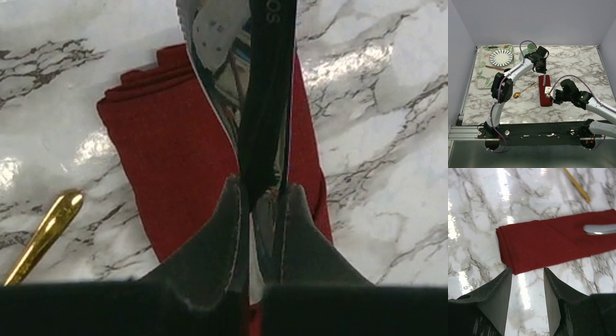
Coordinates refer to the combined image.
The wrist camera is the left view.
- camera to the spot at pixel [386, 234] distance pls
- 29.8 centimetres.
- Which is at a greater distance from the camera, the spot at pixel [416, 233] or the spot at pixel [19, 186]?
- The spot at pixel [416, 233].
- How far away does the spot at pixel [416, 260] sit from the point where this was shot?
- 31.4 centimetres.
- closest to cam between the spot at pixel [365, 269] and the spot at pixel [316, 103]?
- The spot at pixel [316, 103].
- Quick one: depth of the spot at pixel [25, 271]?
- 24.3 centimetres.
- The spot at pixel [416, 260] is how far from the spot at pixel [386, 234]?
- 3.6 centimetres.
